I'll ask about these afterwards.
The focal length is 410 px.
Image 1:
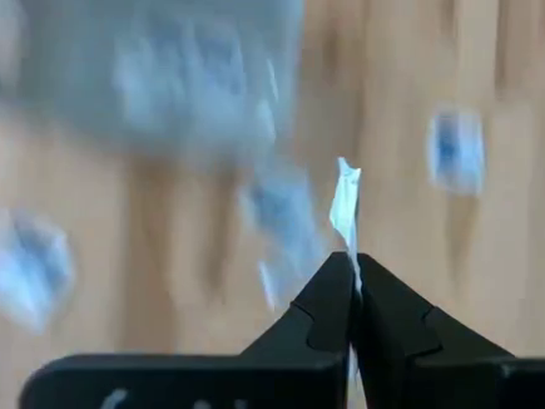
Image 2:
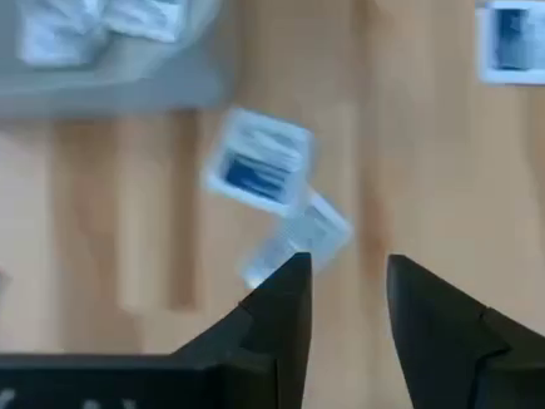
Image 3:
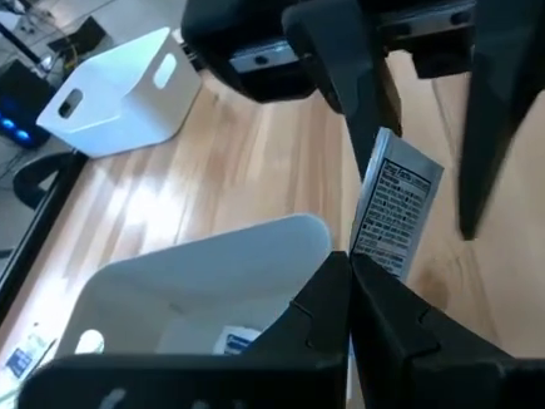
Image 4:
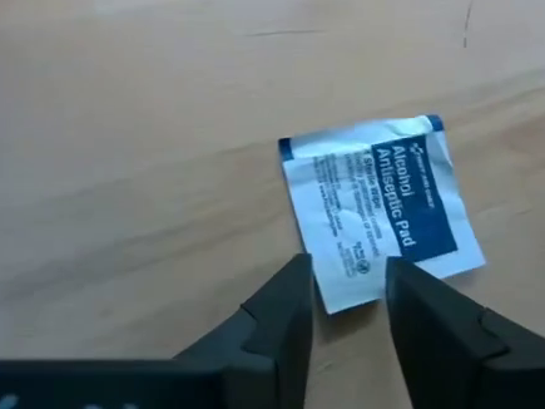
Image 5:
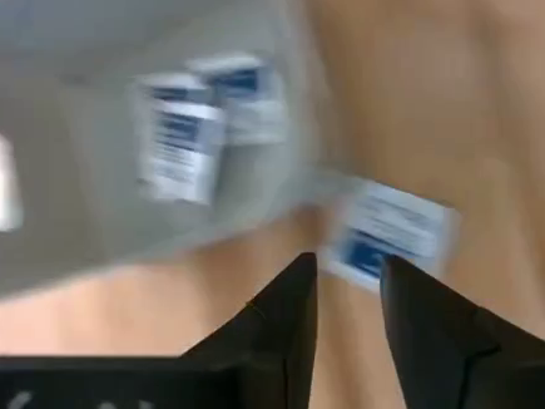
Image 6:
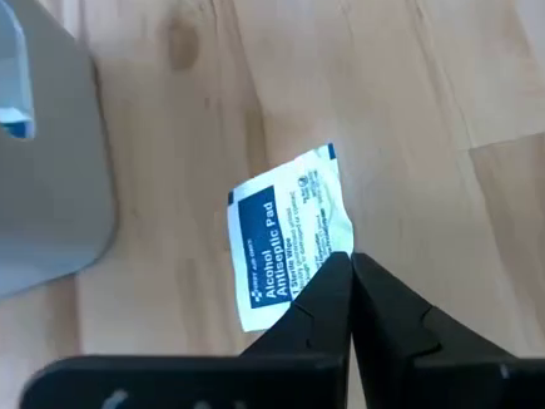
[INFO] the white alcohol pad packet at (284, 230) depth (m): 0.125
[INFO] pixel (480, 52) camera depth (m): 0.171
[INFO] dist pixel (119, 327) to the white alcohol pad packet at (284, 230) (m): 0.104
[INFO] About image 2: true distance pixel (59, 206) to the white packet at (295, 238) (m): 0.136
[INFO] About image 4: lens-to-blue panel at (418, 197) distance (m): 0.116
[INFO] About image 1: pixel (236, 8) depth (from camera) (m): 0.351
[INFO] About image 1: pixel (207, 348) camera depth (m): 0.324
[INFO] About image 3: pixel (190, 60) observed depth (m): 0.588
